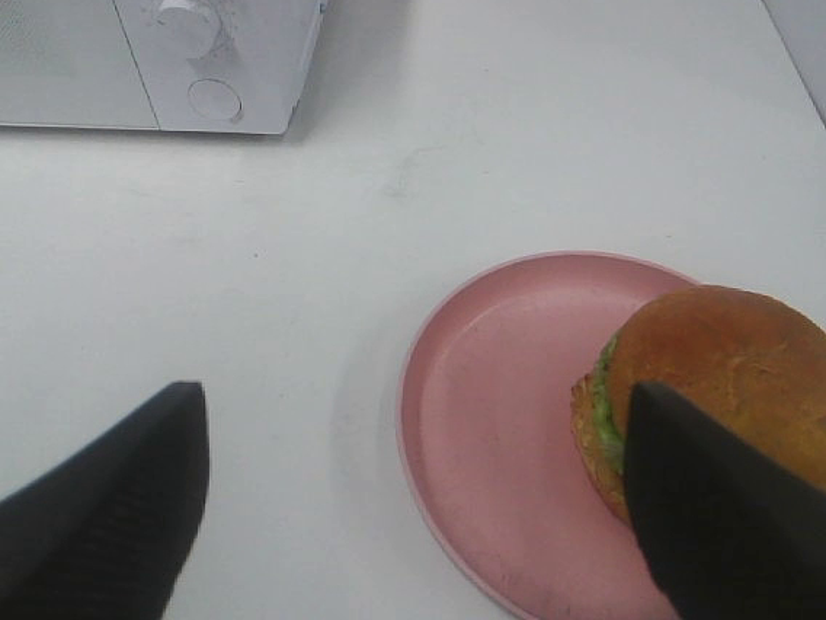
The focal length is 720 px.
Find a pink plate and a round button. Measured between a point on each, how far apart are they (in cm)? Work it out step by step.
Pink plate: pixel (511, 504), depth ≈ 35.1 cm
Round button: pixel (213, 99), depth ≈ 50.4 cm
Difference in the image plane ≈ 29.2 cm
Depth difference = 50.4 − 35.1 = 15.3 cm
Total distance = √(difference in the image plane² + depth difference²) = √(29.2² + 15.3²) = 33.0 cm
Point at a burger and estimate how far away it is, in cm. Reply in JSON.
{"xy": [756, 366], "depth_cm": 27.6}
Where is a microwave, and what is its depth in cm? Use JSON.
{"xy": [93, 24], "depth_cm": 46.6}
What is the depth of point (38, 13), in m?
0.464
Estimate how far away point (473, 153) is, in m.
0.532
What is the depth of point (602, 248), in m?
0.468
